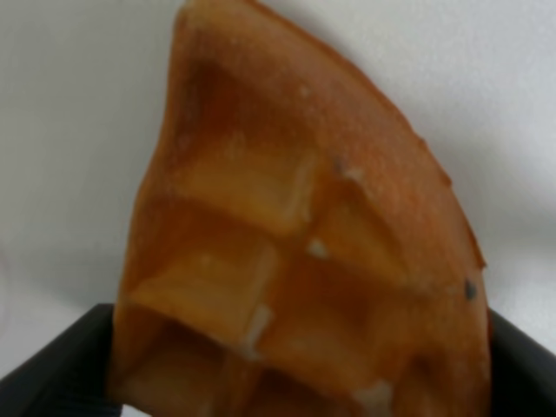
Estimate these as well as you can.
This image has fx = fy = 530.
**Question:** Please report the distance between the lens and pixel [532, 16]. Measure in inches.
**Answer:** 4 inches.

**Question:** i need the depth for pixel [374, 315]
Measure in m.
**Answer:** 0.08 metres.

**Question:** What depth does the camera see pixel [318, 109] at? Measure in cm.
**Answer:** I'd estimate 8 centimetres.

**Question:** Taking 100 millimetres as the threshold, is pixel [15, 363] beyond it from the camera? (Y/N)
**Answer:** Y

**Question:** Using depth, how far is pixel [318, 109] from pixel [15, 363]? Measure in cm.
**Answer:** Roughly 11 centimetres.

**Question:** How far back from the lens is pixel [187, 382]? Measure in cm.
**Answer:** Estimated at 10 centimetres.

